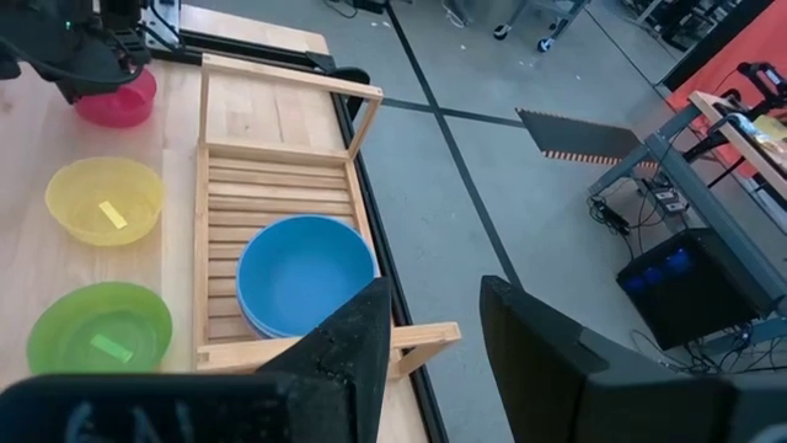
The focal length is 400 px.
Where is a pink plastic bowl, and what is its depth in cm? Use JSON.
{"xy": [118, 110], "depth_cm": 56.7}
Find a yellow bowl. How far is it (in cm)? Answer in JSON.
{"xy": [105, 191], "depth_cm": 52.3}
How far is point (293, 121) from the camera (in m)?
0.740
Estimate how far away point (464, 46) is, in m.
3.292
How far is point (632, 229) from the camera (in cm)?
260.7
